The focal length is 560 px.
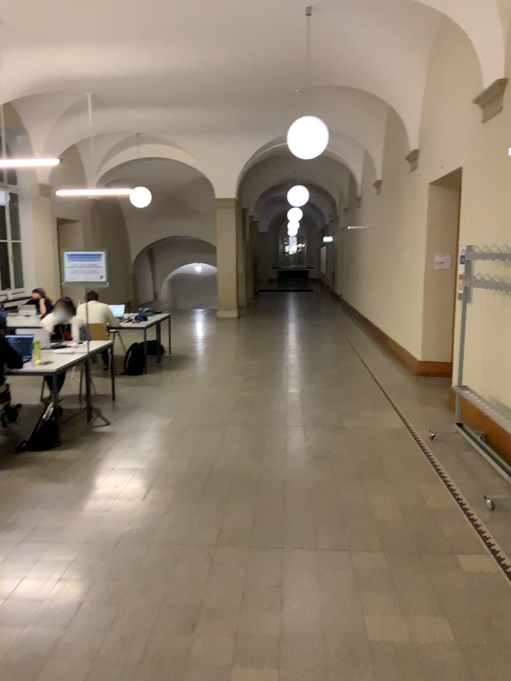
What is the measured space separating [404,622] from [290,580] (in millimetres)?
630

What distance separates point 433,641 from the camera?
254 centimetres

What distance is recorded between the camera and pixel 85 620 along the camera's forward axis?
2.68 meters

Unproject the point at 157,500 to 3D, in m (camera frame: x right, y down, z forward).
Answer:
(-0.69, 1.18, 3.98)

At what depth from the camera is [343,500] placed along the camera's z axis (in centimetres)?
401

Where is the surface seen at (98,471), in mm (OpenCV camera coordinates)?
(-1243, 1099, 4496)

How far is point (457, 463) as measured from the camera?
181 inches

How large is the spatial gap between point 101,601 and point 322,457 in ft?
7.81

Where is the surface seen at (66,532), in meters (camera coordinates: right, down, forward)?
(-1.18, 1.25, 3.53)

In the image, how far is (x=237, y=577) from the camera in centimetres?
305

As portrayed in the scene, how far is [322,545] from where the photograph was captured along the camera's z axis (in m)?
3.39

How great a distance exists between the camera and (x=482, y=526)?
3584mm

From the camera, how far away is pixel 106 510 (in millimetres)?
3820

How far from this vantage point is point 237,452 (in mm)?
4887

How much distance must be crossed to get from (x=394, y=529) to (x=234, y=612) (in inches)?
50.7
